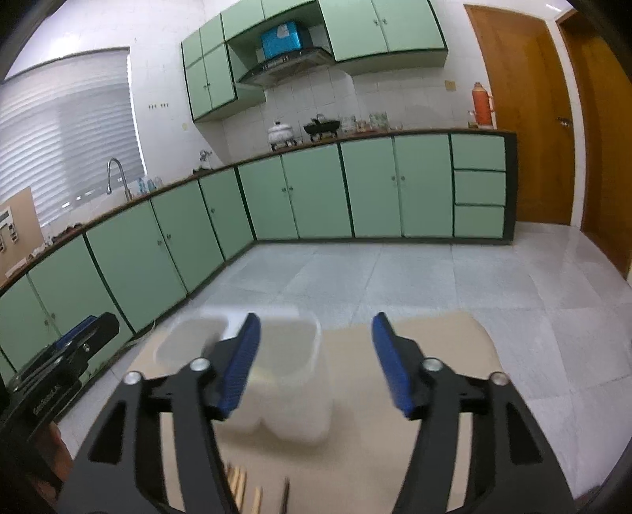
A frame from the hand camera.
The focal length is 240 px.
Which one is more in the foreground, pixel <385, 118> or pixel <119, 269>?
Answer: pixel <119, 269>
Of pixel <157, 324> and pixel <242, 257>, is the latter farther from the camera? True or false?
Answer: true
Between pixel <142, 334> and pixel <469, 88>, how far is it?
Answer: around 296 centimetres
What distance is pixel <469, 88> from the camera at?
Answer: around 128 centimetres
